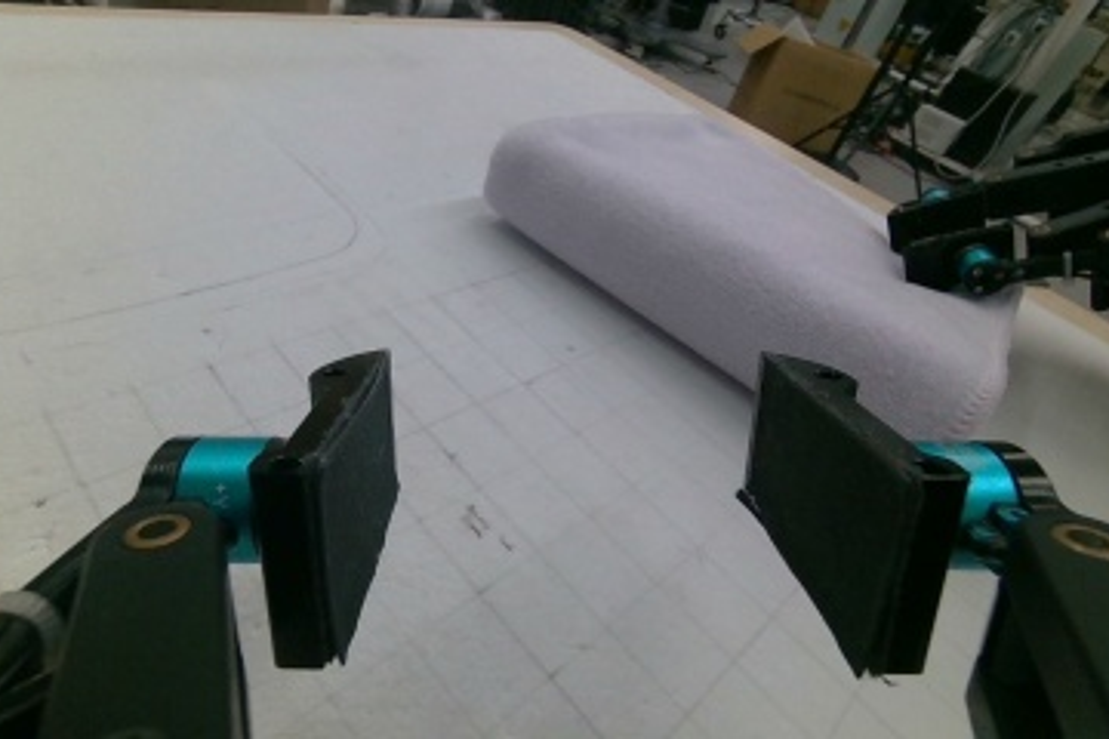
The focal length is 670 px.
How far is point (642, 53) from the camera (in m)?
3.23
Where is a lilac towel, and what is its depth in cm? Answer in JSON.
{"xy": [679, 214], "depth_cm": 23.2}
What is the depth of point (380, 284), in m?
0.23
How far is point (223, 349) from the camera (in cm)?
18.9
